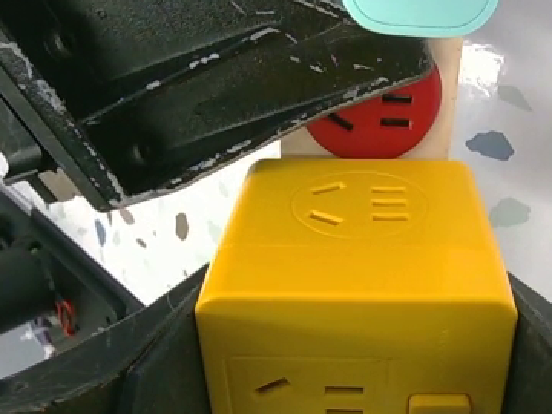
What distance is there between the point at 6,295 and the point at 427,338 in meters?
0.44

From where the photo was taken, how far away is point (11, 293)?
48.5cm

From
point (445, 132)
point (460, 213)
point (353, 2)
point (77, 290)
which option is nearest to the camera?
point (353, 2)

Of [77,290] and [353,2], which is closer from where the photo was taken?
[353,2]

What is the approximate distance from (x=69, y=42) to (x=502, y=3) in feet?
0.48

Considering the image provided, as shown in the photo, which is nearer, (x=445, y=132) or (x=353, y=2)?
(x=353, y=2)

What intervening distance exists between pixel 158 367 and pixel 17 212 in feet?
1.59

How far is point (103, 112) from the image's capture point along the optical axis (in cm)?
13.8

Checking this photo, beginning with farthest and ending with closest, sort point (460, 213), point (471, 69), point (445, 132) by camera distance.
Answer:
point (471, 69) → point (445, 132) → point (460, 213)

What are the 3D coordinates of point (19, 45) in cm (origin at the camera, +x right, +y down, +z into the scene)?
(-5.0, -3.2, 12.6)

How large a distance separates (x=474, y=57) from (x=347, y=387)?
0.504ft

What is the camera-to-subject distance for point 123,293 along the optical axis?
46.7 cm

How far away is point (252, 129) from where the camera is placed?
14.4 centimetres

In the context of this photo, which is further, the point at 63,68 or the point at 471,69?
the point at 471,69

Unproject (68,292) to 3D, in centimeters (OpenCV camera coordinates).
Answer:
(-16.3, 6.8, 50.6)

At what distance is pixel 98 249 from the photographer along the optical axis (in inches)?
18.78

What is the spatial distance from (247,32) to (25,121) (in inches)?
2.02

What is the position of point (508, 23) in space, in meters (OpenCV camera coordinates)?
(0.083, -0.066, 0.206)

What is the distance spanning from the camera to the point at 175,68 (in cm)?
13.6

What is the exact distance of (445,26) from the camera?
101mm

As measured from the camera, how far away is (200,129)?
146 mm

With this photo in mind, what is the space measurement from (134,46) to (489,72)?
0.14 m

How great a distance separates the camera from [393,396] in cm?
11.1
